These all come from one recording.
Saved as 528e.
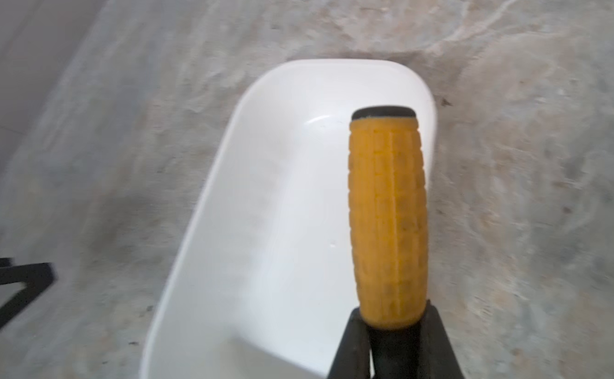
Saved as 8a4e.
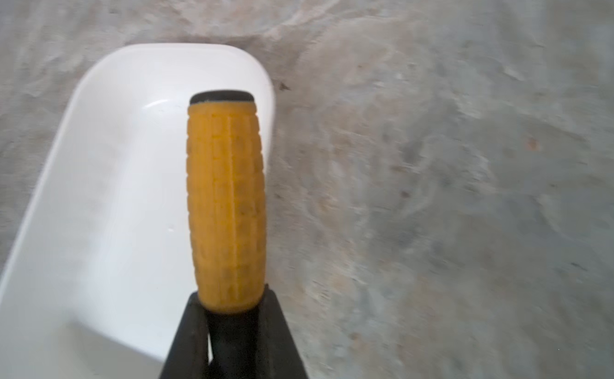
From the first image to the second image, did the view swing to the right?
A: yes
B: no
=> A: yes
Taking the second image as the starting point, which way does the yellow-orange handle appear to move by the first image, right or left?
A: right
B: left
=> A: right
